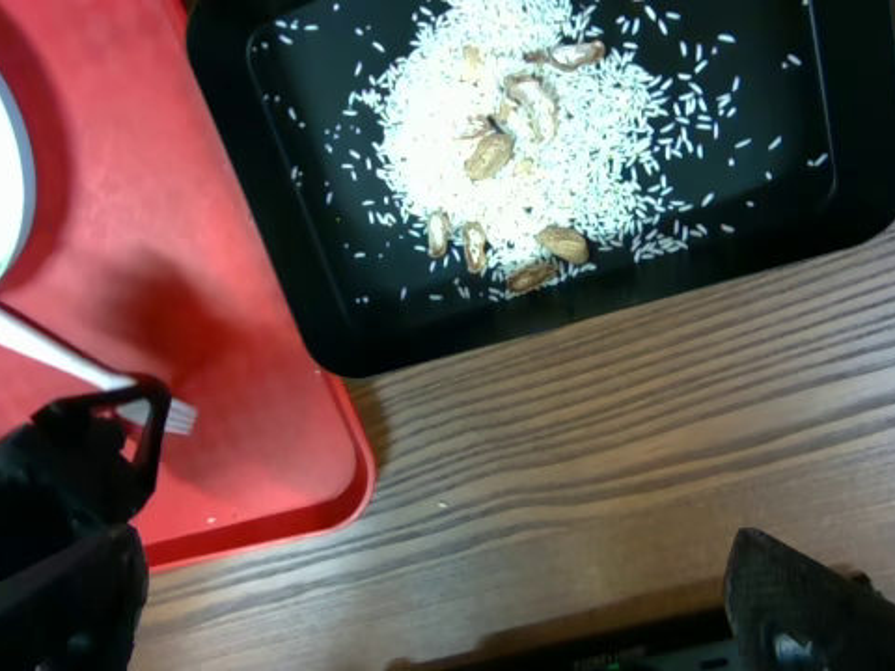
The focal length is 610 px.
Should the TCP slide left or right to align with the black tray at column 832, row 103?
right

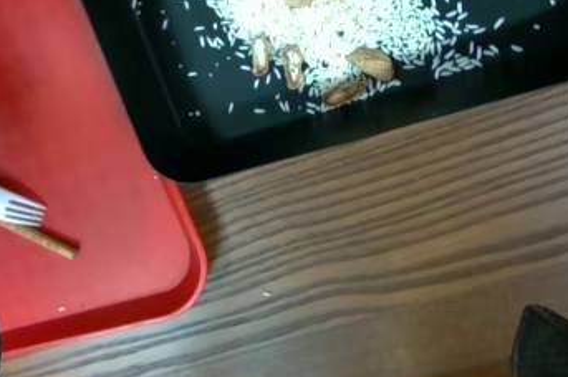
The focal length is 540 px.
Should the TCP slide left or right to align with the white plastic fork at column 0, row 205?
left

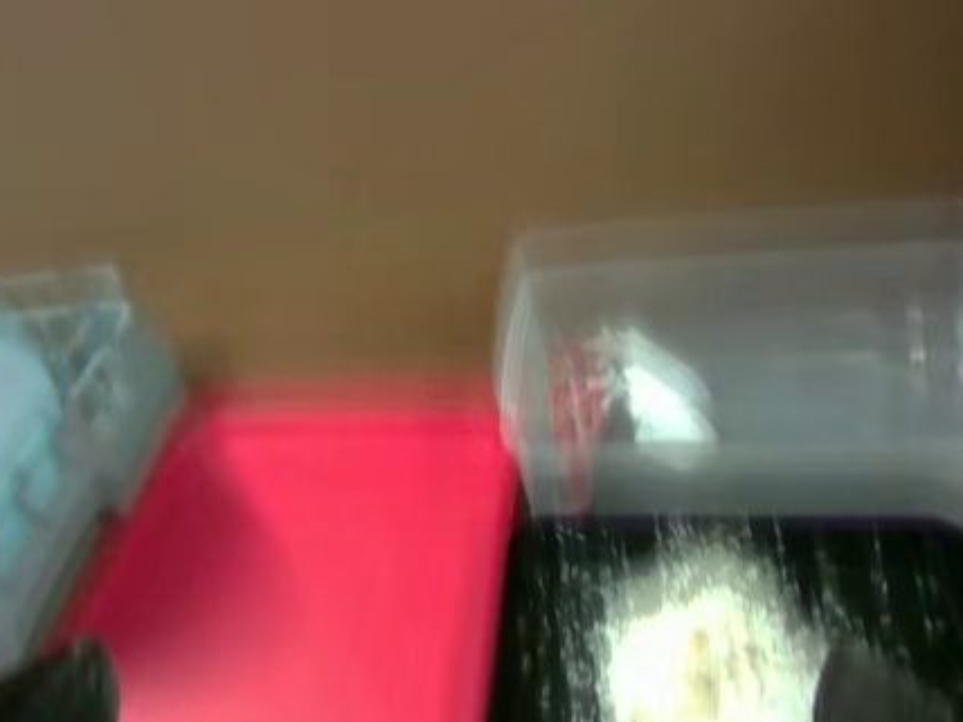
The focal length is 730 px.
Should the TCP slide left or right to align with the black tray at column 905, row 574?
right

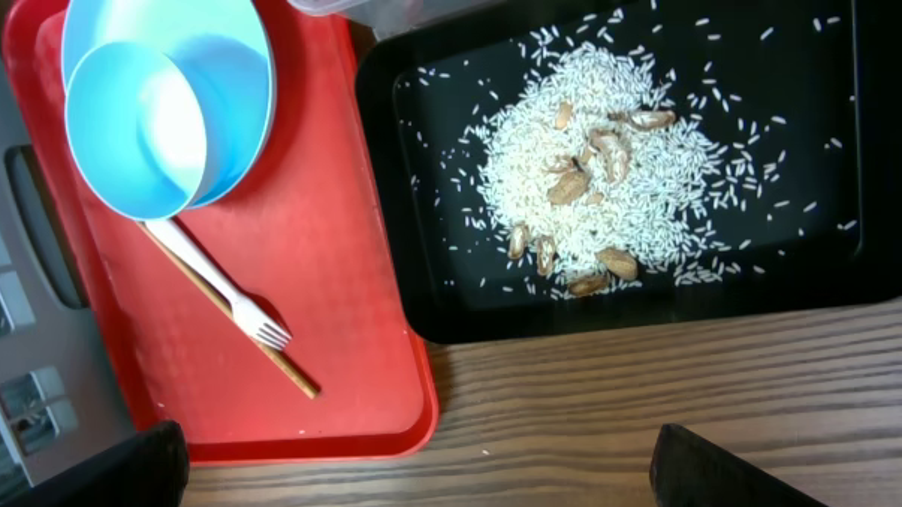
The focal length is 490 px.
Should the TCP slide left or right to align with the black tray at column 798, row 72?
right

